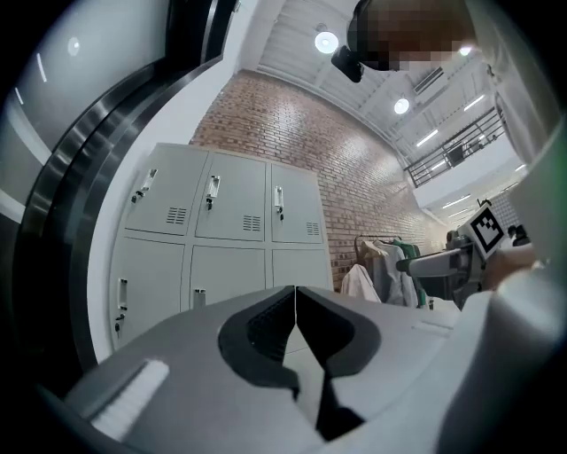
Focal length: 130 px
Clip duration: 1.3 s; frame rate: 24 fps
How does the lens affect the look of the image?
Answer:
Strong fisheye distortion with dark corners
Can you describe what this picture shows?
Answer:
A wide, distorted view past black gripper jaws shows a grey surface, a bank of pale metal lockers, a brick wall, hanging clothes and a person leaning in at the upper right.
Compute the depth of the lockers at (231, 212) in camera coordinates.
Answer:
Roughly 1.6ft.
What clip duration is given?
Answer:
The clip duration is given as 1.3 s.
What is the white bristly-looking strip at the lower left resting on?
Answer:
The grey surface
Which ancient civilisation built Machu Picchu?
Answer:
Machu Picchu was built by the Inca.
Depth of the point at (299, 109) from the viewer?
Answer:
Roughly 6.0ft.
Need depth of the point at (213, 114) from the camera.
Answer:
Roughly 3.7ft.
Find the distance between the point at (381, 210) and the camera.
Answer:
Roughly 5.7ft.
